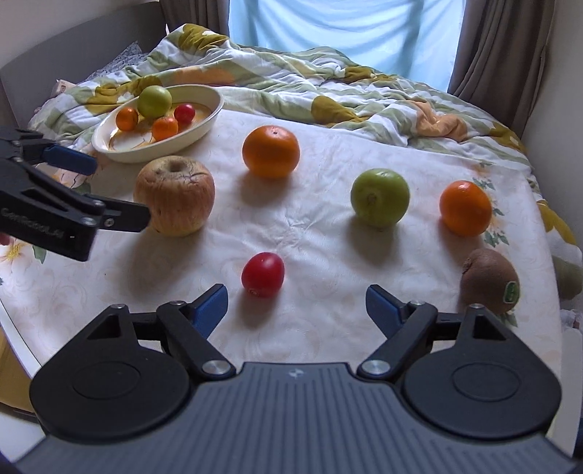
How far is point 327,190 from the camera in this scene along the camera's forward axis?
26.3cm

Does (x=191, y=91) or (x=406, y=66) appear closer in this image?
(x=191, y=91)

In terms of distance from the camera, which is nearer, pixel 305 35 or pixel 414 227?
pixel 414 227

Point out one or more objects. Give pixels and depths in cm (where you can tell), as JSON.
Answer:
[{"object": "green apple", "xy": [380, 197], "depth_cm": 21.1}, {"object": "wrinkled yellow apple", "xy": [173, 199], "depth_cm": 18.3}, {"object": "cream bowl", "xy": [215, 109]}, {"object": "kiwi", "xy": [489, 279], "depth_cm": 16.2}, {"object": "red tomato", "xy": [262, 275], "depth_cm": 17.8}]

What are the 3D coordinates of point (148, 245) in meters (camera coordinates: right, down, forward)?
(-0.128, 0.018, 0.213)

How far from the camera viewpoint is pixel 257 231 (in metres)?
0.23

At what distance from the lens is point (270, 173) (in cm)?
25.4

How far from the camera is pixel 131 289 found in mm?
185

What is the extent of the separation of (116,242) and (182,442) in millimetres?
233

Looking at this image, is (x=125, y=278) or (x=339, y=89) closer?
(x=125, y=278)

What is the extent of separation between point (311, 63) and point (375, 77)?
268 millimetres

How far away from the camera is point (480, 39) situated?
0.80 meters

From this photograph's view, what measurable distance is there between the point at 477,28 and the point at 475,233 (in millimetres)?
1241

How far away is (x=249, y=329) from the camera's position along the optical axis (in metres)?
0.17

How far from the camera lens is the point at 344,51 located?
4.080 feet

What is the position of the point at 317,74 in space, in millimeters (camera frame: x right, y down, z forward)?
(90, -577, 933)

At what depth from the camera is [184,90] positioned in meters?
0.37

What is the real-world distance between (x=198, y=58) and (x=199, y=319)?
1.10 meters
